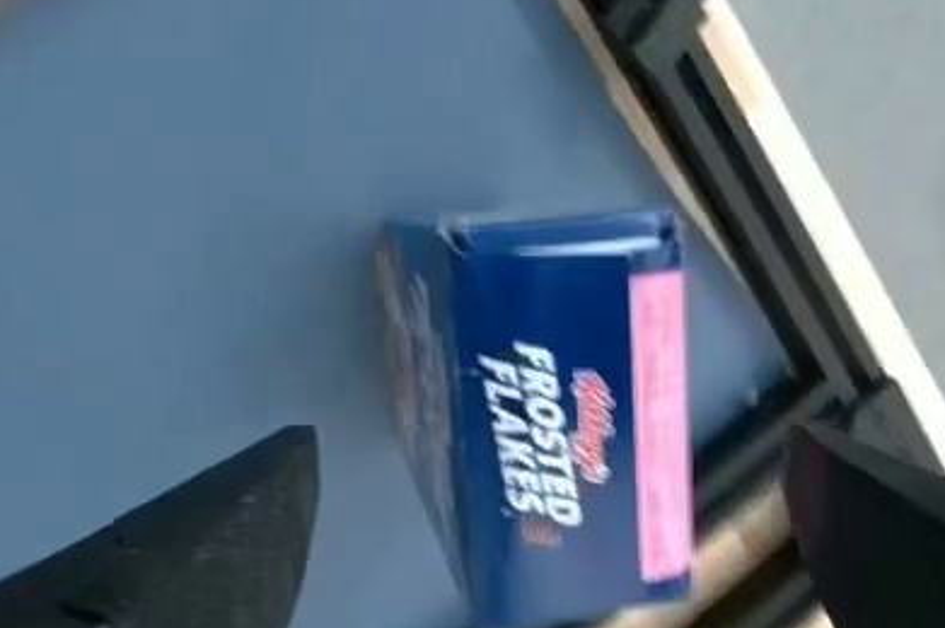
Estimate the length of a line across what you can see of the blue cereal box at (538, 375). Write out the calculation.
Real size ≈ 7.3 cm
Edges: (526, 217), (557, 624)
Apparent size = √((557 - 526)² + (624 - 217)²) = 408 px
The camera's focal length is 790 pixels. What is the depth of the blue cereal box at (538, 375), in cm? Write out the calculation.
Distance from the camera = focal length · real size / apparent size = 790 · 7.3 / 408 = 14.1 cm
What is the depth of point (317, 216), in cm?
23.8
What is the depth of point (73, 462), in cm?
23.2
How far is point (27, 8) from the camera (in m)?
0.21
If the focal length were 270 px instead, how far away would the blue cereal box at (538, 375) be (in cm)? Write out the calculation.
Distance from the camera = focal length · real size / apparent size = 270 · 7.3 / 408 = 4.8 cm
